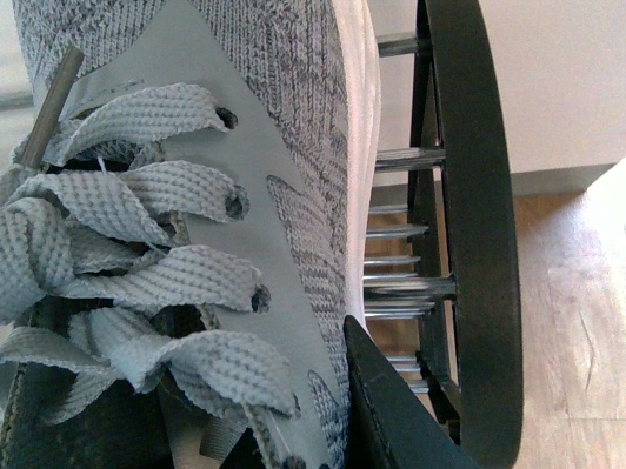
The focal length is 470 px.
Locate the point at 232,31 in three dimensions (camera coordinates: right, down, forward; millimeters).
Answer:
(-15, -38, 85)

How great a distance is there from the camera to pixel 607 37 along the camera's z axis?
1.050 ft

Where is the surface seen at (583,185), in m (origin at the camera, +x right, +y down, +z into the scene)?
(0.376, -0.069, 0.666)

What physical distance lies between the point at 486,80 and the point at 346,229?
0.272 feet

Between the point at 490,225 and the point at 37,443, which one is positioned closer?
the point at 37,443

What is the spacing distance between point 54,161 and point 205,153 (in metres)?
0.025

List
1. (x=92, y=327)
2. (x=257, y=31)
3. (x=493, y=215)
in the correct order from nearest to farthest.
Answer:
1. (x=92, y=327)
2. (x=257, y=31)
3. (x=493, y=215)

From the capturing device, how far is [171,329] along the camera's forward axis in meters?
0.068

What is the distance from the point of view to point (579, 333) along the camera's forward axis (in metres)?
0.651

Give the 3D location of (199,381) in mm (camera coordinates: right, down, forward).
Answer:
(-15, 20, 62)

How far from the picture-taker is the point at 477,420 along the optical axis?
0.145 meters

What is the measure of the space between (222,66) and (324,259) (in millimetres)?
39

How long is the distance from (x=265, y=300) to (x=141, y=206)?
0.022 meters

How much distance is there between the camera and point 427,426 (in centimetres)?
6.8

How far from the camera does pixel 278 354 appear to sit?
0.064m

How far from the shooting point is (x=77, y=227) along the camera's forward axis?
0.215 ft

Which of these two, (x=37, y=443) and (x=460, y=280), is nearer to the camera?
(x=37, y=443)

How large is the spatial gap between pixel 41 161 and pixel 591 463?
2.386 feet

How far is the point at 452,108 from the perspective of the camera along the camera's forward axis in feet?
0.494

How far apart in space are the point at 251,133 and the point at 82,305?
38 mm

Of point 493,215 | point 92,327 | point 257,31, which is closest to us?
point 92,327

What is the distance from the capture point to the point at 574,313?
2.165 feet

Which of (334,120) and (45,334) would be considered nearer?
(45,334)
